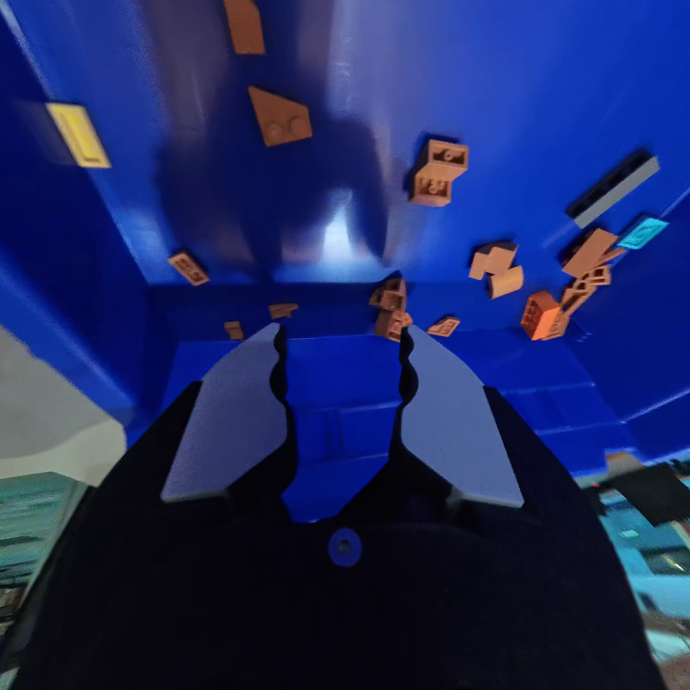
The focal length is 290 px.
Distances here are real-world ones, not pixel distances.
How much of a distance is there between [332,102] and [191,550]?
0.123 m

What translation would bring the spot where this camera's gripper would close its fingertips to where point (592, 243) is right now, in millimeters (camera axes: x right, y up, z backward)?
(129, 45, -6)

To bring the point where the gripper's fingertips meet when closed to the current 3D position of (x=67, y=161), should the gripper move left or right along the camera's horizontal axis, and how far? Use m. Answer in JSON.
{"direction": "left", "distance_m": 0.084}

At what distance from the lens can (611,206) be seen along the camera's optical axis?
0.441 feet

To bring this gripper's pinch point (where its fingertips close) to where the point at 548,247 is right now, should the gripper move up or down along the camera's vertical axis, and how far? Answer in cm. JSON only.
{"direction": "up", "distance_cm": 4.5}

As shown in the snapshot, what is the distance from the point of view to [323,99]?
0.303ft

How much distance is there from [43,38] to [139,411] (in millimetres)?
123

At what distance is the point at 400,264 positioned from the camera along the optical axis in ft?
0.495

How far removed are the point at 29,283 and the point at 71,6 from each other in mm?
68

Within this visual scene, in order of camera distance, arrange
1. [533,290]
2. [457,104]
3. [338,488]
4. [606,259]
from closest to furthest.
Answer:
[457,104] < [338,488] < [606,259] < [533,290]

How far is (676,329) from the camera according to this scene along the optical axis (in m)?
0.154

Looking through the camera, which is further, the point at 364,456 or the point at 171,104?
the point at 364,456

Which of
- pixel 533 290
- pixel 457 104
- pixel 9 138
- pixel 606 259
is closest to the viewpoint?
pixel 9 138

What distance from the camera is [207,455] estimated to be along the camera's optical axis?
69 millimetres

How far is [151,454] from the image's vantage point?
2.70 inches

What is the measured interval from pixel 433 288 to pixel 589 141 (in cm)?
8.6

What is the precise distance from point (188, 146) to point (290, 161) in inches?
1.32

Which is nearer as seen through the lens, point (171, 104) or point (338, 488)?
point (171, 104)

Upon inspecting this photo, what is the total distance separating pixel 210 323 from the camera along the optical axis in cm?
16.1

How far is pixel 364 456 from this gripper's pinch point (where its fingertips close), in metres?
0.066

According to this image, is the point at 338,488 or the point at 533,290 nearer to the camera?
the point at 338,488

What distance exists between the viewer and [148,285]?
0.444 feet

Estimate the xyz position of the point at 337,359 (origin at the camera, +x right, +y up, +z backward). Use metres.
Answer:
(-0.005, -0.009, -0.180)

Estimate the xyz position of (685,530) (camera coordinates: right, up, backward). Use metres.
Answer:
(4.976, -2.715, -4.235)

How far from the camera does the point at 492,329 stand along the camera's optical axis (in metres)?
0.211

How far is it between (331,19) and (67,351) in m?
0.127

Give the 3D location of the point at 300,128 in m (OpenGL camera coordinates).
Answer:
(-0.015, 0.071, -0.094)
